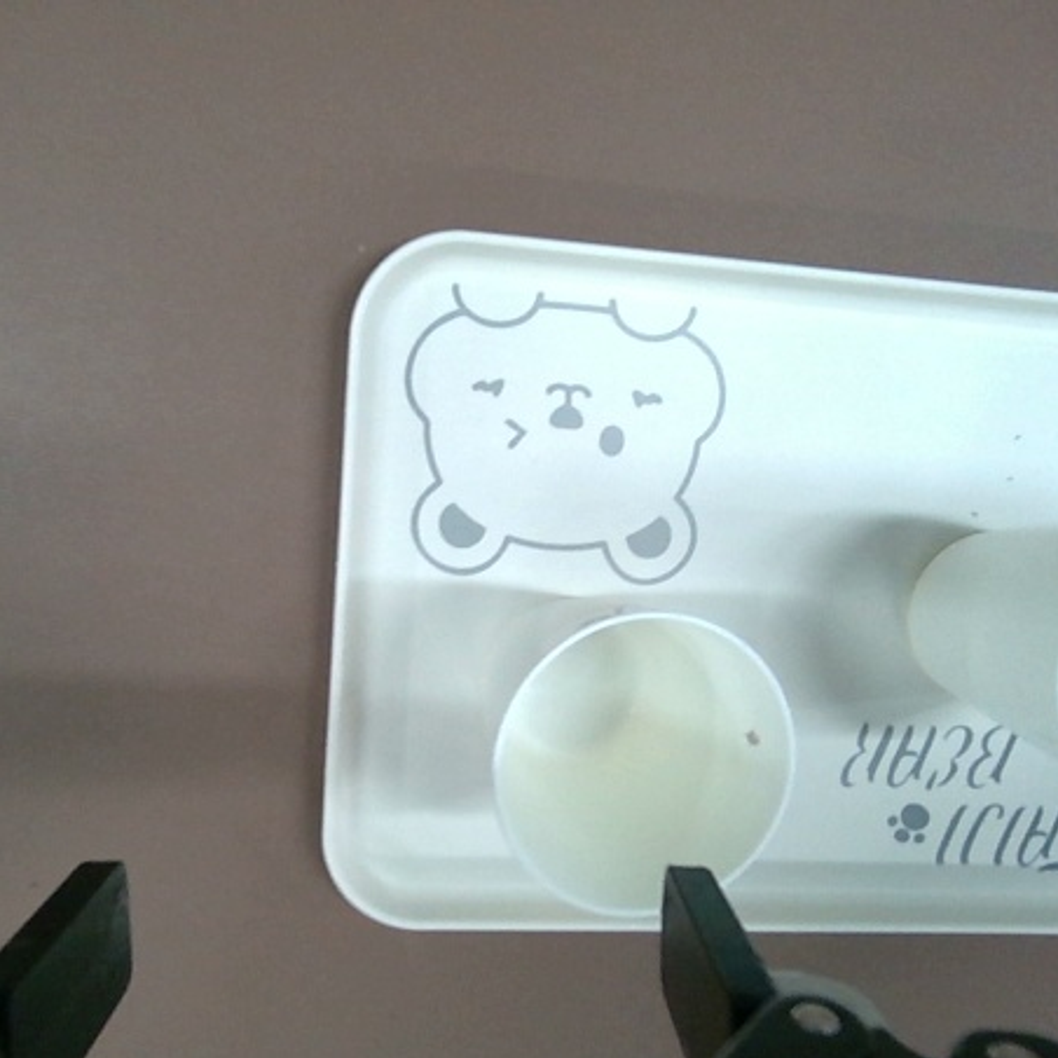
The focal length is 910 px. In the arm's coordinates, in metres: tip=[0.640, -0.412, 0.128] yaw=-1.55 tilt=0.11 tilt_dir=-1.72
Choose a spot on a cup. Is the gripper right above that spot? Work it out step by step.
Cup: at (644, 736)
Where the gripper would land: (375, 721)
Gap right in the image: about 0.090 m
Gap up in the image: about -0.010 m
Image right, in the arm's axes = (cos(yaw), sin(yaw)) = (cos(-1.55), sin(-1.55)) = (0.021, -1.000)
Image up, in the arm's axes = (-sin(yaw), cos(yaw)) = (1.000, 0.021)
Move = gap right * image right + gap up * image up = 0.090 * (0.021, -1.000) + (-0.010) * (1.000, 0.021) = (-0.008, -0.090) m
Target = tip + move = (0.640, -0.412) + (-0.008, -0.090) = (0.632, -0.502) m
Length of the move = sqrt((-0.008)^2 + (-0.090)^2) = 0.090 m
Lined up (within 0.02 m)? 0.090 >= 0.02, so no
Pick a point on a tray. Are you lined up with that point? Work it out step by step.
Tray: at (750, 445)
Where the gripper would land: (375, 721)
Gap right in the image: about 0.126 m
Gap up in the image: about 0.086 m
Image right, in the arm's axes = (cos(yaw), sin(yaw)) = (cos(-1.55), sin(-1.55)) = (0.021, -1.000)
Image up, in the arm's axes = (-sin(yaw), cos(yaw)) = (1.000, 0.021)
Move = gap right * image right + gap up * image up = 0.126 * (0.021, -1.000) + 0.086 * (1.000, 0.021) = (0.089, -0.124) m
Target = tip + move = (0.640, -0.412) + (0.089, -0.124) = (0.729, -0.536) m
Length of the move = sqrt(0.089^2 + (-0.124)^2) = 0.153 m
Lined up (within 0.02 m)? 0.153 >= 0.02, so no
